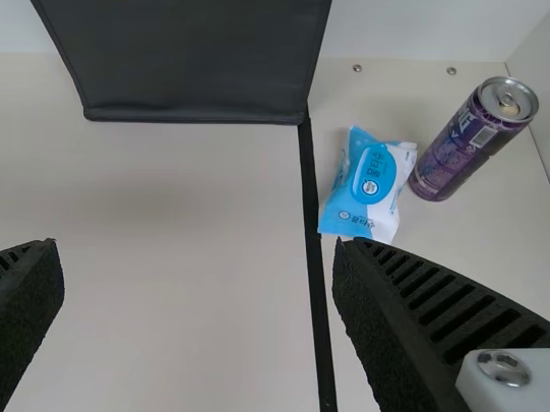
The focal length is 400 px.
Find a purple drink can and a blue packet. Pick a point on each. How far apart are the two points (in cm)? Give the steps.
Purple drink can: at (499, 110), depth ~ 36.3 cm
Blue packet: at (374, 168), depth ~ 44.5 cm
Offset in the image plane ~ 9.5 cm
Depth offset = 44.5 - 36.3 = 8.2 cm
Straight-line distance = sqrt(offset in the image plane**2 + depth offset**2) = sqrt(9.5**2 + 8.2**2) = 12.5 cm
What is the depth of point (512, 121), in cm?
35.9
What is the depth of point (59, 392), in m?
0.394
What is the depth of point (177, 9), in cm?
38.5
